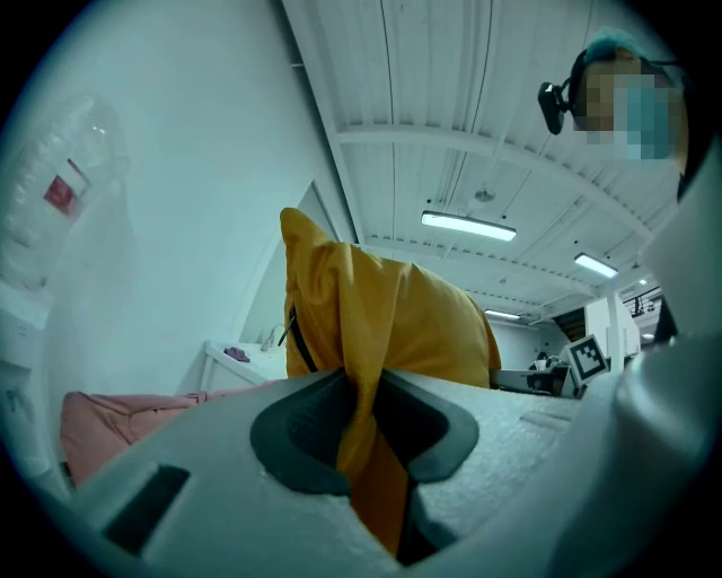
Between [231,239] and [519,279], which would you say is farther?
[519,279]

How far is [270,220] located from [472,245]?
115.65 inches

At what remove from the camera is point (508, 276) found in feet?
9.78

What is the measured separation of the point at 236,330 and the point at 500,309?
5.90m

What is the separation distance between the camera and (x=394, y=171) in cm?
176.1

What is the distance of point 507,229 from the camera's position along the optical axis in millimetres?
1573

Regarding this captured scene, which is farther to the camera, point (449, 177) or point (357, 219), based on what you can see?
point (357, 219)

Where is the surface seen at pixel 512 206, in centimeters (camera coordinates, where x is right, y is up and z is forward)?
(189.3, 97.7, 159.4)

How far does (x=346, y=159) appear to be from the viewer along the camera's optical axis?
1.67 metres

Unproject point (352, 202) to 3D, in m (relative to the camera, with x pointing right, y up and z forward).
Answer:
(-0.112, 1.096, 2.155)

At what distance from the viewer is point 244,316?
1036 millimetres

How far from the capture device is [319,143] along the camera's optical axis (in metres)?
1.40

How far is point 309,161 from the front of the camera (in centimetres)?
135.8

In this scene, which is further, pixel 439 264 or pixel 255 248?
pixel 439 264

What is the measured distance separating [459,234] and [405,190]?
1.17m

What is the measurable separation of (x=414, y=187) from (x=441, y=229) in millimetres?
879

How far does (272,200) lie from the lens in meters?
1.08
